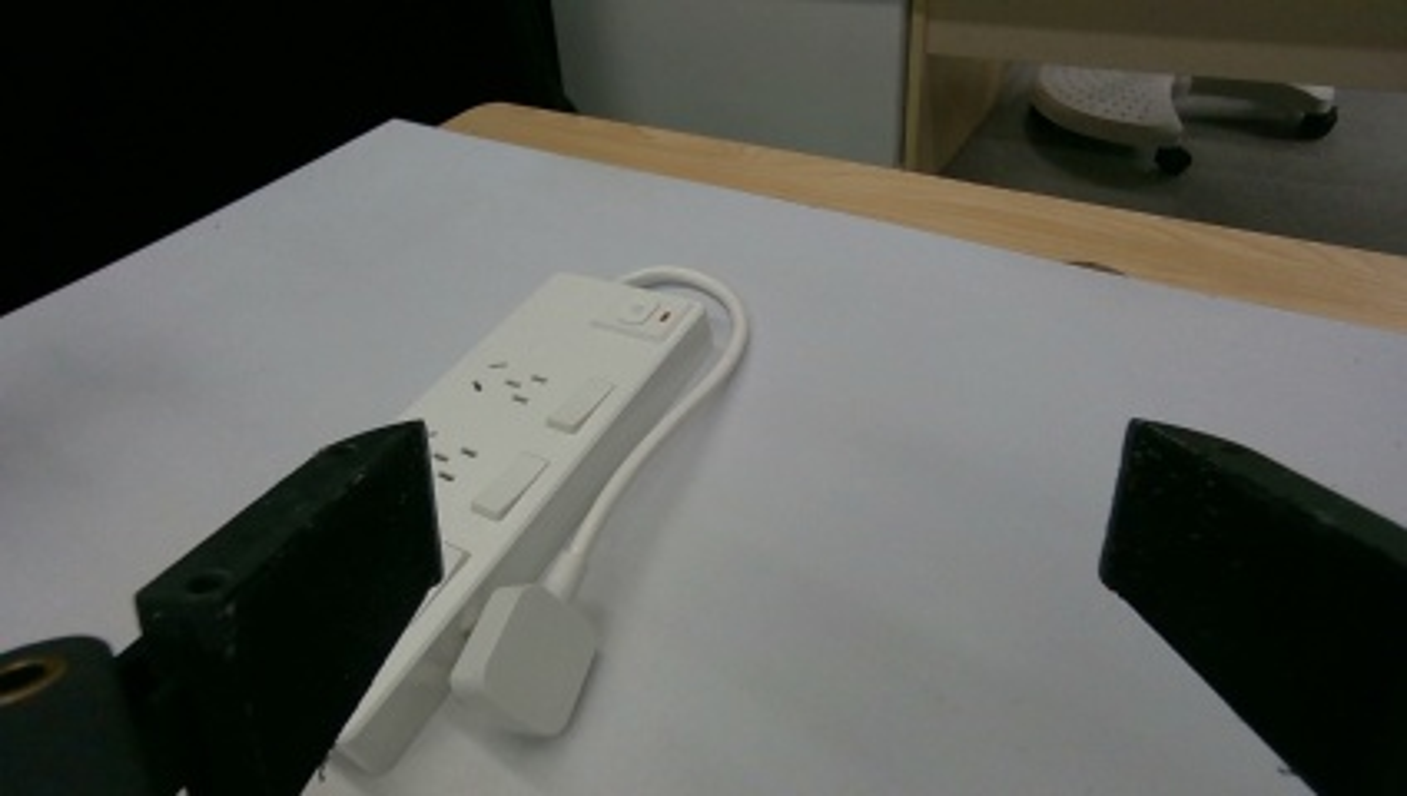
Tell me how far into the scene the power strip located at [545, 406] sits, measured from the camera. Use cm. 28.5 cm
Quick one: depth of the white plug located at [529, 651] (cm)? 20.6 cm
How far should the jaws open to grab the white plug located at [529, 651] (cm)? 3.6 cm
